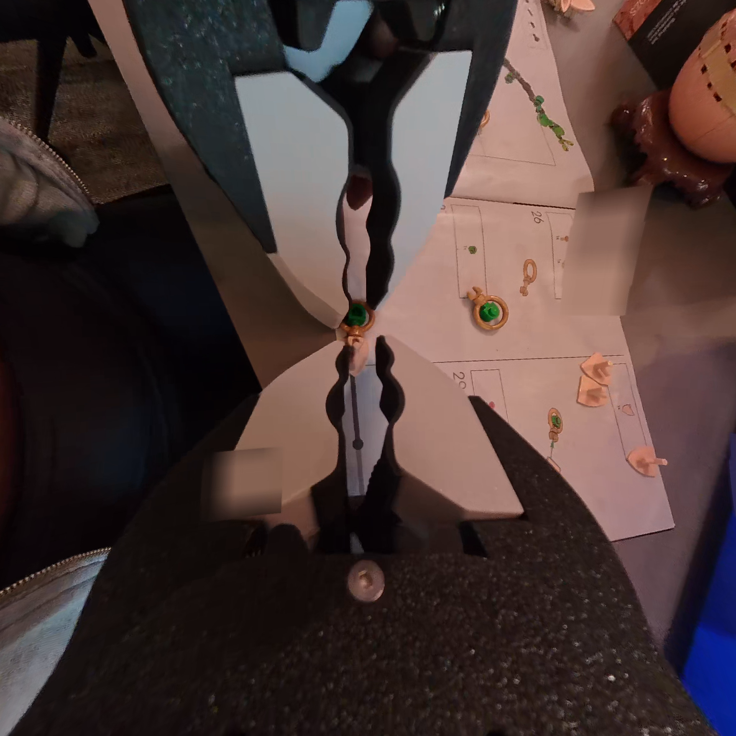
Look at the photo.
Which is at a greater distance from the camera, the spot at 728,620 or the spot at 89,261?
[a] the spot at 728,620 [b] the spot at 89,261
b
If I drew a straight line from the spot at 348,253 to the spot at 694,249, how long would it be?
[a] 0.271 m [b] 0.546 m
a
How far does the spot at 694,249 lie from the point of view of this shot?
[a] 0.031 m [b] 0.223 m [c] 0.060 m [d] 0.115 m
b
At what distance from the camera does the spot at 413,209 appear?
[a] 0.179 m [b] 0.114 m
b
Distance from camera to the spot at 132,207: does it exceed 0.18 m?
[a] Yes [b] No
a
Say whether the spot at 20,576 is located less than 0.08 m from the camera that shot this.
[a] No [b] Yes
a
